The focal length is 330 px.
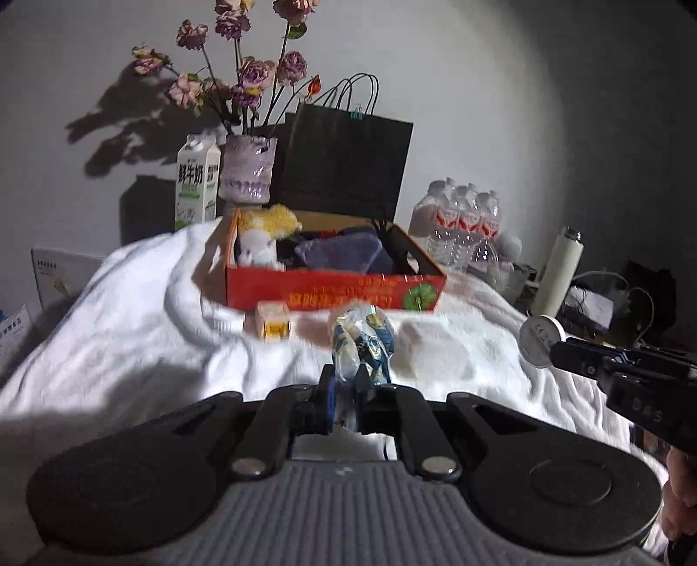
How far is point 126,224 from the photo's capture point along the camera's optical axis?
775 millimetres

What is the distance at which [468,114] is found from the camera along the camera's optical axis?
677 millimetres

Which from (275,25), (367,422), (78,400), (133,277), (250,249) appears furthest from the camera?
(275,25)

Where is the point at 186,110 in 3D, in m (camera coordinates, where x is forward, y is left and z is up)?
(0.657, 0.402, 0.456)

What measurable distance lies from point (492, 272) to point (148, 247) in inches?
23.72

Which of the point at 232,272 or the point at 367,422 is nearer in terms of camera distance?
the point at 367,422

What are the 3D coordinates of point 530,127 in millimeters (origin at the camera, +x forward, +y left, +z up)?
(682, -491, 435)

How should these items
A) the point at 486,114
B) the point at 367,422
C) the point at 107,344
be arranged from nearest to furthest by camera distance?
the point at 367,422 < the point at 107,344 < the point at 486,114

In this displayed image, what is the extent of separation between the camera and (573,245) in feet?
1.765

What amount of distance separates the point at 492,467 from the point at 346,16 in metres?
0.858

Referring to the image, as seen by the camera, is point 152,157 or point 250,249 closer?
point 250,249

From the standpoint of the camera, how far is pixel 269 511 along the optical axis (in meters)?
0.046

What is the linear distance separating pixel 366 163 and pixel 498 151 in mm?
368

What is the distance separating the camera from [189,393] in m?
0.257

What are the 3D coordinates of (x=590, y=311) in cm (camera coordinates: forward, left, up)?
(60.4, -57.3, -4.9)

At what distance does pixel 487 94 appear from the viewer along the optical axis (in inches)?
25.65

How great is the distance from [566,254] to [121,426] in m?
0.751

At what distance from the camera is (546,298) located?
598 mm

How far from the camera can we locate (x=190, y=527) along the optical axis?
3.9 cm

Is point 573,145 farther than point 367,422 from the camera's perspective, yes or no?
Yes

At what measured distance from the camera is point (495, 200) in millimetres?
748

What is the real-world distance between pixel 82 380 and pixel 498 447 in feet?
1.166

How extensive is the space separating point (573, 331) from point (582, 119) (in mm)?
618
